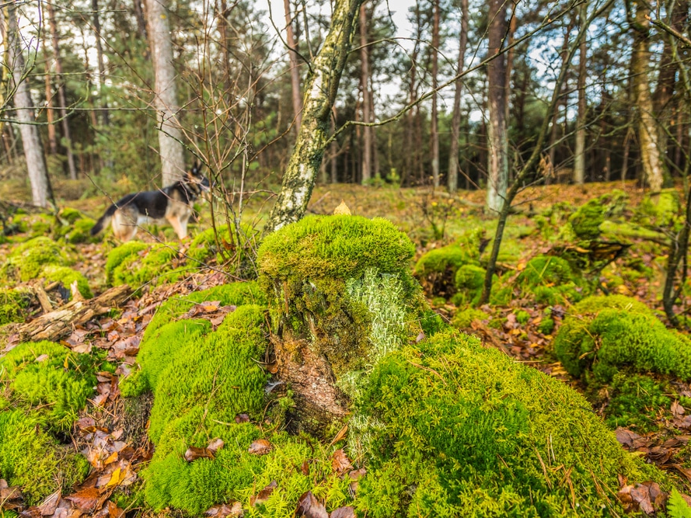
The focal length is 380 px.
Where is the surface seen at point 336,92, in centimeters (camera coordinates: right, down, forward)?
(-10, -178, 399)

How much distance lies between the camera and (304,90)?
411 centimetres

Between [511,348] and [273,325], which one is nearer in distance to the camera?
[273,325]

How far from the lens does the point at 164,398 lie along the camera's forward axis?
9.06ft

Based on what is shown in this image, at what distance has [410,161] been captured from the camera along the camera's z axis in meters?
24.0

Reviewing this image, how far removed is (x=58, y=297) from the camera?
169 inches

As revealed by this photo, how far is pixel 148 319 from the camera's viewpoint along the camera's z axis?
3.88 m

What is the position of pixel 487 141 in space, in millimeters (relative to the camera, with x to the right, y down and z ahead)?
(1591, -1314, 4182)

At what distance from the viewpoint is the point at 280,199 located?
3.94 meters

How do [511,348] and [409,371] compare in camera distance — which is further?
[511,348]

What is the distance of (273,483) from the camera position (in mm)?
2187

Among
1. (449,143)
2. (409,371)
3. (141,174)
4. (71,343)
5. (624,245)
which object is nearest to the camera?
(409,371)

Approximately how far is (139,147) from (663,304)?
44.8ft

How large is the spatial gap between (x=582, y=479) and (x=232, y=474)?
1.88 m

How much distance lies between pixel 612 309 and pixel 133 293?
4924 millimetres

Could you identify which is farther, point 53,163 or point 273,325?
point 53,163

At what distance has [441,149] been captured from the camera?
27.5 metres

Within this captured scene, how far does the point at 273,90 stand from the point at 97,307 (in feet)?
51.9

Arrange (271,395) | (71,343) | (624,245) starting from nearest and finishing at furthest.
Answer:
(271,395) < (71,343) < (624,245)

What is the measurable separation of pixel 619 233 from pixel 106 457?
973 centimetres

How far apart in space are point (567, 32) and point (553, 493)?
4.06m

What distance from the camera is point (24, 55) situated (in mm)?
4775

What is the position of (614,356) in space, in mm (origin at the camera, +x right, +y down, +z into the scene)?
(2260, 814, 3138)
